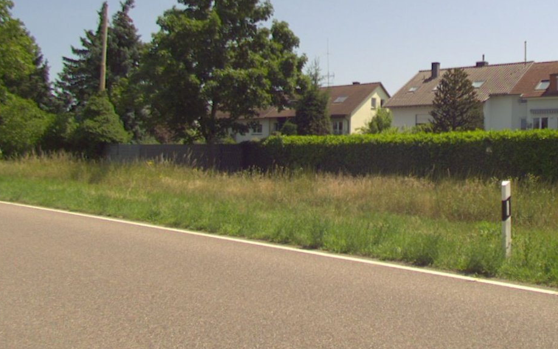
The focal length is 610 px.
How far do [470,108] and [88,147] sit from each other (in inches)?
956

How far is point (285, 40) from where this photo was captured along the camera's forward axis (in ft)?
89.4

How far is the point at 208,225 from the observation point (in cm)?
1191

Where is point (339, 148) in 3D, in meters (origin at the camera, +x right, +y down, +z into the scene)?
(2.48, -1.03, 24.56)

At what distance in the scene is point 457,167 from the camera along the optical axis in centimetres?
2036

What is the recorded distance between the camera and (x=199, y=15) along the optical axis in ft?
87.8

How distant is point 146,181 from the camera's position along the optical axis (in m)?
21.2

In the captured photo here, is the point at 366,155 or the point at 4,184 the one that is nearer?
the point at 4,184

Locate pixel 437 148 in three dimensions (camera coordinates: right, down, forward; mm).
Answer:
(5624, -854, 20958)

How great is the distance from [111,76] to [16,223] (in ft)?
104

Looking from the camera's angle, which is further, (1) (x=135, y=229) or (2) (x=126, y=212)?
(2) (x=126, y=212)

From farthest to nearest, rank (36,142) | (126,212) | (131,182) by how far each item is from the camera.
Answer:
(36,142) → (131,182) → (126,212)

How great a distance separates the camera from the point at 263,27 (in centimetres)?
2655

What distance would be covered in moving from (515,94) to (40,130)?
35479 mm

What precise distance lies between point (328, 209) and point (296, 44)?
14.2 meters

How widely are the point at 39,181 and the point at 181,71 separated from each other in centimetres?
806

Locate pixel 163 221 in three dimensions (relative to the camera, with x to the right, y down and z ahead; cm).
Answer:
(-224, 90, 1267)

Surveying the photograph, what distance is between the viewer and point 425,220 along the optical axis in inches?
462

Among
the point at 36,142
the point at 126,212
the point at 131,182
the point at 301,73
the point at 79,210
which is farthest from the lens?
the point at 36,142

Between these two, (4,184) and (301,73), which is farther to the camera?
(301,73)

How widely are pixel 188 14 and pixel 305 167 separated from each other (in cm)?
830

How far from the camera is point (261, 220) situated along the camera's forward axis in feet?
41.5

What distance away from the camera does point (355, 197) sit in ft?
46.7
